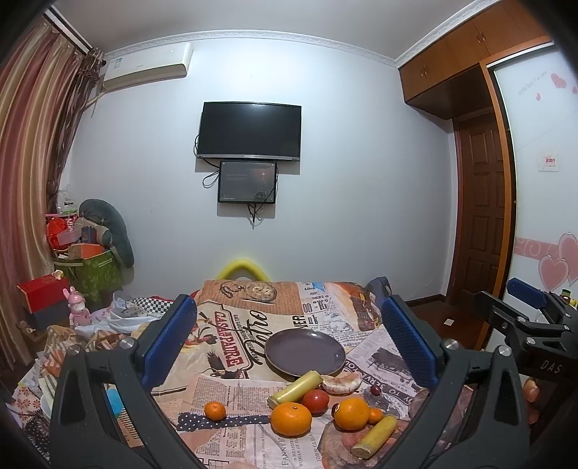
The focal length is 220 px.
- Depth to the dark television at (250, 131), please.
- 1.41 m.
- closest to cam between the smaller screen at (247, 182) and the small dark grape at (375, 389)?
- The small dark grape.
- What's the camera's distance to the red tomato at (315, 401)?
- 0.30 m.
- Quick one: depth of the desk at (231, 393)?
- 0.33 m.
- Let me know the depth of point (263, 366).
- 0.43 m.
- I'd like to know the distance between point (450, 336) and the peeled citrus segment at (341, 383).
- 1.63 m.
